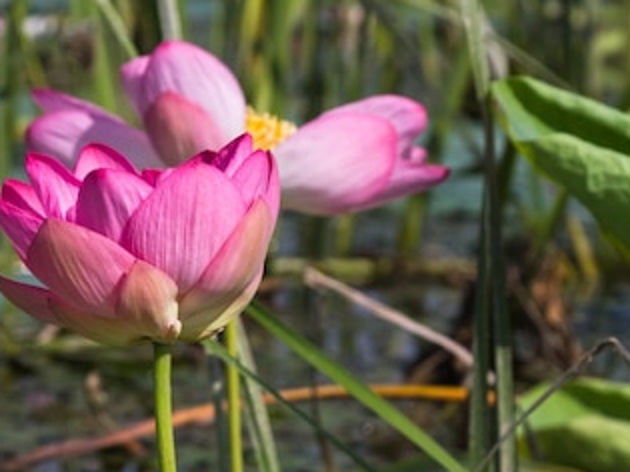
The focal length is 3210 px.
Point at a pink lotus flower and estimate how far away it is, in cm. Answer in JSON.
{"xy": [221, 113], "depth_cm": 212.7}
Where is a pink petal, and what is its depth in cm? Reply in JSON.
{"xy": [63, 313], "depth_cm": 171.6}
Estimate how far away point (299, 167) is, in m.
2.137
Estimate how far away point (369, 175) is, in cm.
214.8
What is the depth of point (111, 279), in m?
1.678
